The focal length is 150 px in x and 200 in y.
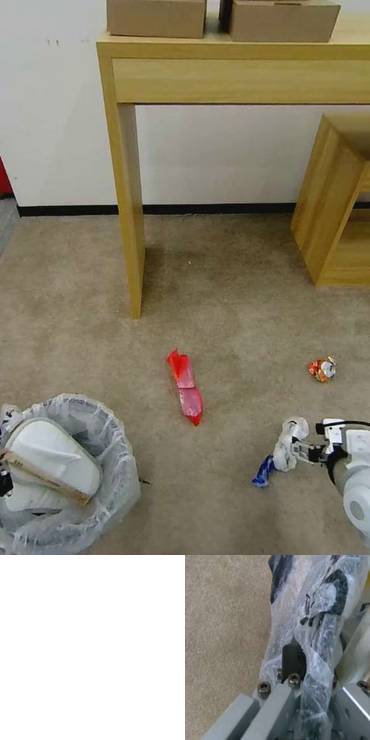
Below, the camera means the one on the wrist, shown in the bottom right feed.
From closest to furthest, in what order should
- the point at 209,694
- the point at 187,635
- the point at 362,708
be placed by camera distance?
1. the point at 362,708
2. the point at 209,694
3. the point at 187,635

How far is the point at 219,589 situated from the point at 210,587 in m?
0.03

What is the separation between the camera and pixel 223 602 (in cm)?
39.8

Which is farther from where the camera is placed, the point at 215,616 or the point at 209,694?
the point at 215,616

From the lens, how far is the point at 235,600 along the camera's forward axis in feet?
1.30

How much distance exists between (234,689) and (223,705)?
0.03 meters

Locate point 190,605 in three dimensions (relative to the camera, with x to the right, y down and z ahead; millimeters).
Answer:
(-223, -82, 400)

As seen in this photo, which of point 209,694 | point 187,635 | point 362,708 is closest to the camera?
point 362,708

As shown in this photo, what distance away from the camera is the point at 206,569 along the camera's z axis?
41.5cm

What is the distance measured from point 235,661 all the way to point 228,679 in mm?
34

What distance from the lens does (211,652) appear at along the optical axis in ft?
1.23

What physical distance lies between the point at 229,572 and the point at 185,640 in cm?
16.9

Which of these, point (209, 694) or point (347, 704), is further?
point (209, 694)

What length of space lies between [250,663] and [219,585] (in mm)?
180

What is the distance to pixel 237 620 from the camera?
38.8 centimetres

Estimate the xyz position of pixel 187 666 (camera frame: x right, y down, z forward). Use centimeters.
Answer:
(-21.2, 3.4, 37.2)

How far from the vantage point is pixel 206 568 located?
41.6 centimetres

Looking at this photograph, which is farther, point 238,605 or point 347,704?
point 238,605

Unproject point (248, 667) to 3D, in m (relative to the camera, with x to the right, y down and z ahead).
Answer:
(-0.068, 0.035, 0.362)

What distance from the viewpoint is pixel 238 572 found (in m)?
0.41

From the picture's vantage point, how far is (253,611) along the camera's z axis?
0.39 metres

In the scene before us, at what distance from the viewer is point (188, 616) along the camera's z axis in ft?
1.30

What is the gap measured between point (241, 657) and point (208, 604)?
0.456ft
